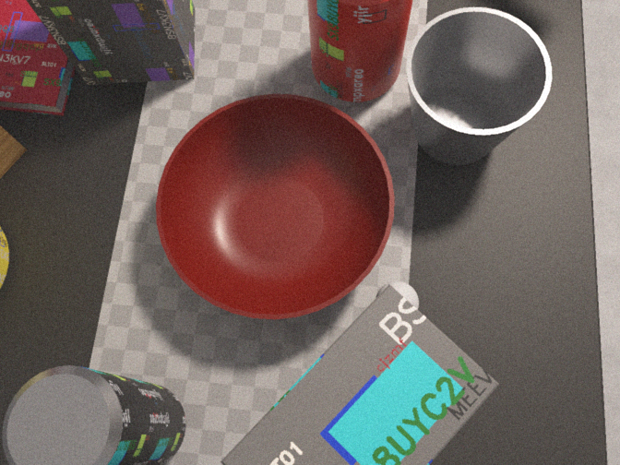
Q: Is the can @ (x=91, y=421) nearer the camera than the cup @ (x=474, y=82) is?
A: yes
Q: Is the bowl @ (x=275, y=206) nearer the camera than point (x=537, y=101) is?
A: no
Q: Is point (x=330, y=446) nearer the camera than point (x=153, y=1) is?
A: yes
